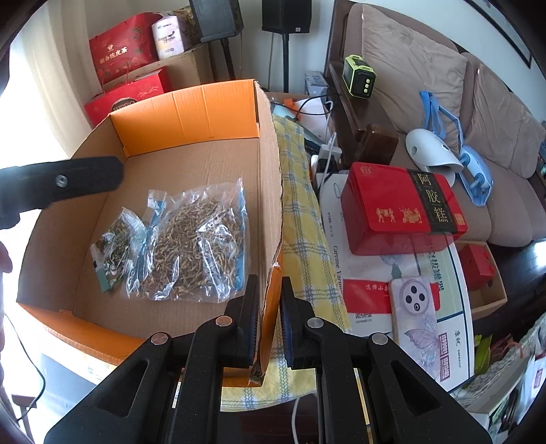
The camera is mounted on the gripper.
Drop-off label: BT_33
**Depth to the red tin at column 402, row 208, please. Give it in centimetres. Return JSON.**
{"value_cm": 23.5}

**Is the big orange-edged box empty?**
No, there are clear plastic bags inside it.

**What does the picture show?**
An open box with an orange edge holds clear plastic bags, with black gripper fingers in front of it and red boxes and a sofa nearby.

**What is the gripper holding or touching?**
The gripper's fingers are around the edge of the open box, though it's hard to tell if they are closed on it.

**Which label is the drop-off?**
The drop-off label is BT_33.

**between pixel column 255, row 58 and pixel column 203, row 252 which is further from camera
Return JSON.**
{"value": "pixel column 255, row 58"}

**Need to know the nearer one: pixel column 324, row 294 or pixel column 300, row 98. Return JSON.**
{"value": "pixel column 324, row 294"}

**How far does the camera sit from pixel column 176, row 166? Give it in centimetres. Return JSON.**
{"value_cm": 26.2}

